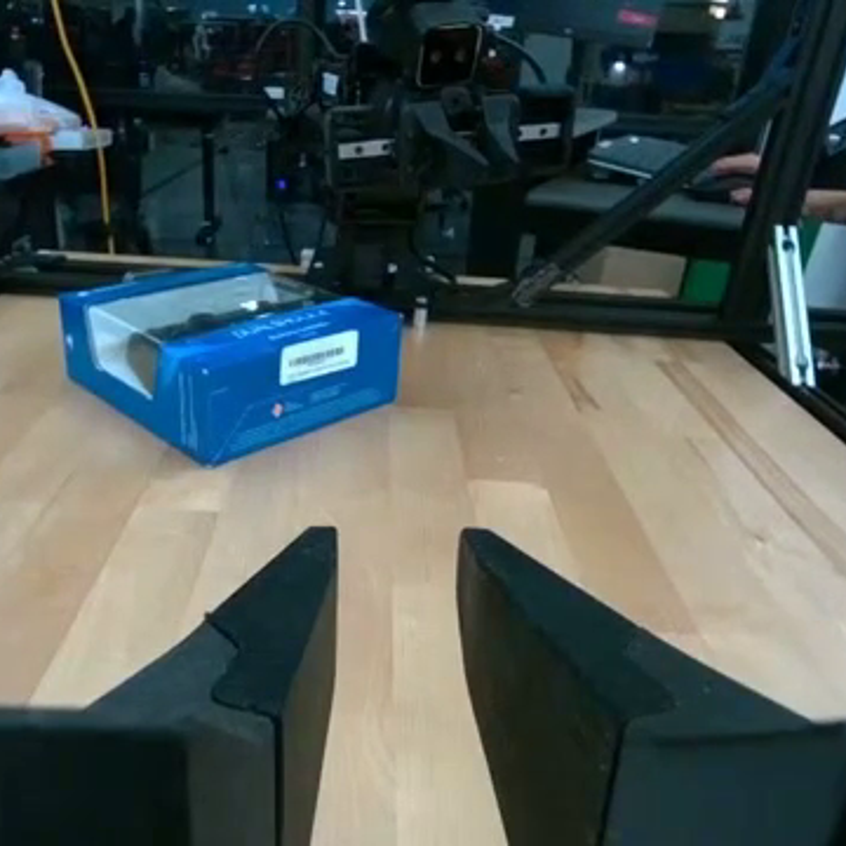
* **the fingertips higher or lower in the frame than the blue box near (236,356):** Lower.
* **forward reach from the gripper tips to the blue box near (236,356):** 34.8 centimeters.
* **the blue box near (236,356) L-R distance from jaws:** Left 6.7 centimeters.
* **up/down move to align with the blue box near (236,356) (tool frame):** Down 5.9 centimeters.
